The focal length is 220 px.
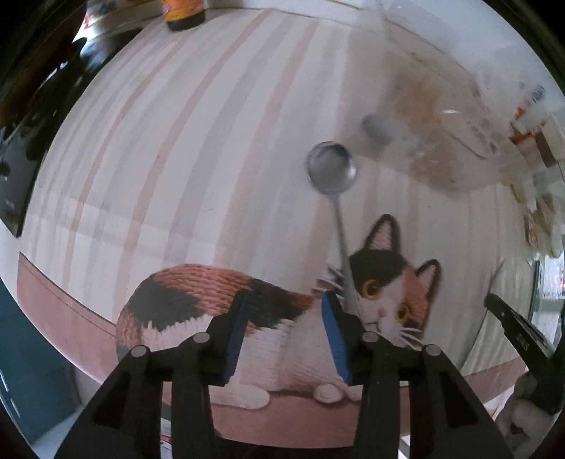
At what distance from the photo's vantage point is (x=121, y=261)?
15.2 centimetres

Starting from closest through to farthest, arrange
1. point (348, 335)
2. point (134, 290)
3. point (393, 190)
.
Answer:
point (348, 335)
point (134, 290)
point (393, 190)

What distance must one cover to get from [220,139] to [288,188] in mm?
76

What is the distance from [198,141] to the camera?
16.9 centimetres

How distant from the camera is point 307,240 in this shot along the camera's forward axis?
0.173 m

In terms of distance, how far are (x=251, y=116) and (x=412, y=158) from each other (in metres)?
0.172

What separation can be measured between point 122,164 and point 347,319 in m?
0.224

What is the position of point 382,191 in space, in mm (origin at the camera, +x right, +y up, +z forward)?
(93, 45, 186)

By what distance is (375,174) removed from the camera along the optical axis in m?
0.187

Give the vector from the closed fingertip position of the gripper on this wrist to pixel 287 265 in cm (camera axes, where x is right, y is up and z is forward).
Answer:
(0.3, 1.4, 3.7)

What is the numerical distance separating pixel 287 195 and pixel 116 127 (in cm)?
20.4

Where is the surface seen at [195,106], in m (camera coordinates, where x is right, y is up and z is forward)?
(-0.087, 0.131, 0.172)

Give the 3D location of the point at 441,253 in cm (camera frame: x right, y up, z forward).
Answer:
(16.9, -1.5, 18.9)

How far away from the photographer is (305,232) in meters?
0.173

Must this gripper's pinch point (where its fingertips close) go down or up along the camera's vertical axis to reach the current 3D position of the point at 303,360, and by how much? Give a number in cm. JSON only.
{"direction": "down", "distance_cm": 6.4}

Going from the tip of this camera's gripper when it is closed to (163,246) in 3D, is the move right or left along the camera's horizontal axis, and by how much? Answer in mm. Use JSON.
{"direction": "left", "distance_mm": 98}

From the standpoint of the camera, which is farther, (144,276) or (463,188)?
(463,188)

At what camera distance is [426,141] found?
0.645 feet

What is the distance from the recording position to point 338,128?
18.7 centimetres

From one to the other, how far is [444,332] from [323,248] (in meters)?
0.183

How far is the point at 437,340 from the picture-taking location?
0.591 feet

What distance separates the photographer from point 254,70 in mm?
184

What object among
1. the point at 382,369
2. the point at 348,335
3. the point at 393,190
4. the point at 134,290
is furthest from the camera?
the point at 393,190

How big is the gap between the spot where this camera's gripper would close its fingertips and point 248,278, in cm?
4.2

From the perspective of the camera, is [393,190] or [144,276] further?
[393,190]

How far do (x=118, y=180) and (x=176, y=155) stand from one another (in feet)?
0.210

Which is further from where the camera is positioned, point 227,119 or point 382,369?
point 227,119
